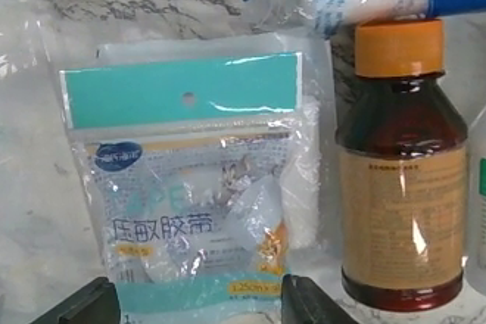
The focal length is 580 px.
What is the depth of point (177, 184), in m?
0.200
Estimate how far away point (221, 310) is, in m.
0.213
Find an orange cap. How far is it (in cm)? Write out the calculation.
Location: (405, 47)
Edges: (356, 51), (442, 47)
Size in the image = sqrt((442 - 356)^2 + (51 - 47)^2) = 86 px
True size: about 2.7 cm
Depth = focal length * true size / size in the image = 580 * 2.7 / 86 = 18.2 cm
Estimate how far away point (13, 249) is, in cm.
23.8
